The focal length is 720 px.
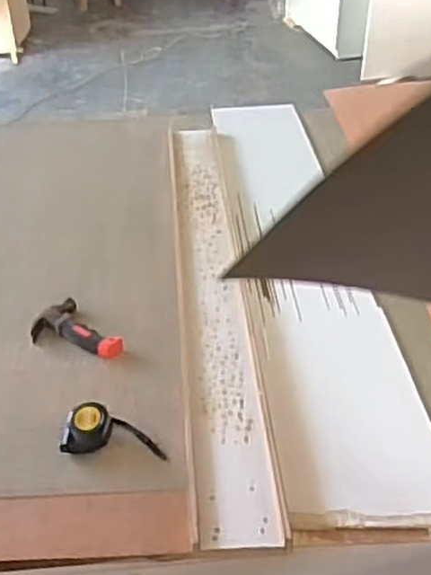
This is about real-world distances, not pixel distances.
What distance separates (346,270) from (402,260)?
5.4 cm

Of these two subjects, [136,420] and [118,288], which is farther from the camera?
[118,288]

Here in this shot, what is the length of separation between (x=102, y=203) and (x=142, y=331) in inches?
15.29

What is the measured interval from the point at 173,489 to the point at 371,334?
40.7cm

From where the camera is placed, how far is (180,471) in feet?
2.944

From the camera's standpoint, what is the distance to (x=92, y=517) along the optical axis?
844 mm

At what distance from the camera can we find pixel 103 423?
927 millimetres

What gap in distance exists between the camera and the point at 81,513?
85.0cm

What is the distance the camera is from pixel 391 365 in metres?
1.054

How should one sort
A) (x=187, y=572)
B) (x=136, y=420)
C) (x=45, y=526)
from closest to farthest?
(x=45, y=526) < (x=136, y=420) < (x=187, y=572)

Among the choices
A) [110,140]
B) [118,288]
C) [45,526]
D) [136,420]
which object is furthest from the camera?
[110,140]

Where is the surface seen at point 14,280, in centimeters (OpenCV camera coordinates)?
(-33.8, -1.1, 120.0)

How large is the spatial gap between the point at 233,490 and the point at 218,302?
1.220ft

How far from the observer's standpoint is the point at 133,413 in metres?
0.968

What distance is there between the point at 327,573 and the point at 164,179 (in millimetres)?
839

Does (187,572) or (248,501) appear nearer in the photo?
(248,501)

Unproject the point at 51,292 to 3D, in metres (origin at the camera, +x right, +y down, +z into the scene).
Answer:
(-0.273, 0.008, 1.193)

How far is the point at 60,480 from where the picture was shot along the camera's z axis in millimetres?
889

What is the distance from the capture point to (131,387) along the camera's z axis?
1.010m

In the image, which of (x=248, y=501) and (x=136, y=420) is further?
(x=136, y=420)

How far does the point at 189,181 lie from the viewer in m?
1.474

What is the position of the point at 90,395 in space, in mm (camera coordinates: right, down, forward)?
(-177, 153, 1006)

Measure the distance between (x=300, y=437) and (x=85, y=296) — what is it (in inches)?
18.27
